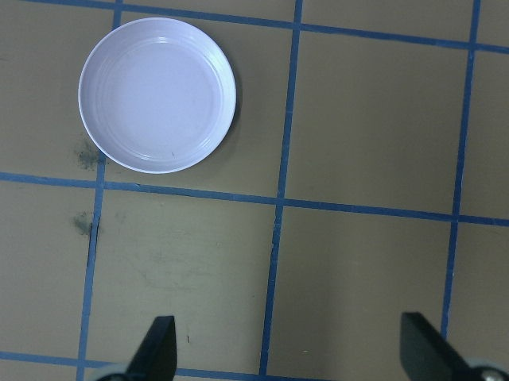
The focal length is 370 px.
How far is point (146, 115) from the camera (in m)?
0.483
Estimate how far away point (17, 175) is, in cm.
48.1
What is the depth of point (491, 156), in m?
0.498
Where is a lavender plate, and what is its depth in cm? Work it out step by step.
Pixel: (157, 94)
Opposite edges: (78, 95), (236, 95)
Apparent size = 236 − 78 = 158 px
Real size ≈ 19.9 cm
Distance = focal length × real size ÷ apparent size = 370 × 19.9 ÷ 158 = 46.6 cm
